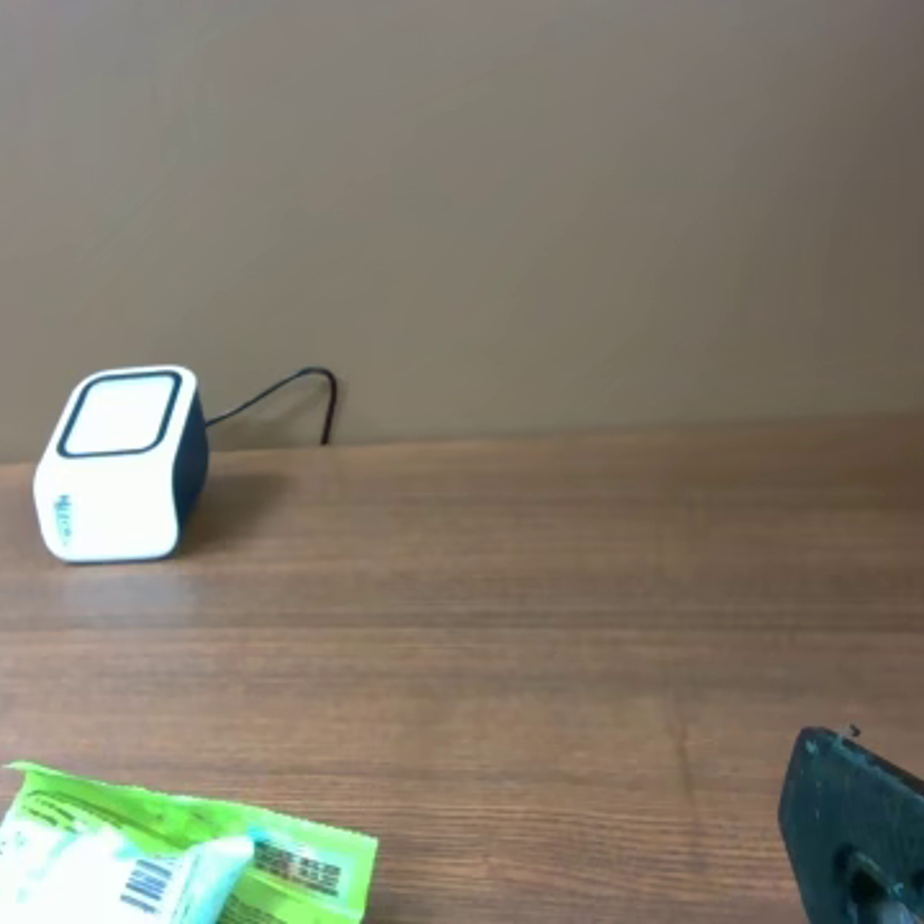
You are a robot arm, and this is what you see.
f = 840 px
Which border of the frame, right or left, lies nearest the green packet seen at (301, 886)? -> left
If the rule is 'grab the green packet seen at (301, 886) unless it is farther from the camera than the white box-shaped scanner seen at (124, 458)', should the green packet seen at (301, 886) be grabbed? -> yes
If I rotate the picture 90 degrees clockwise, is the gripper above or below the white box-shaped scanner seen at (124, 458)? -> below
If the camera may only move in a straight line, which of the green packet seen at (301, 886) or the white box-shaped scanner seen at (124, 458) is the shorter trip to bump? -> the green packet
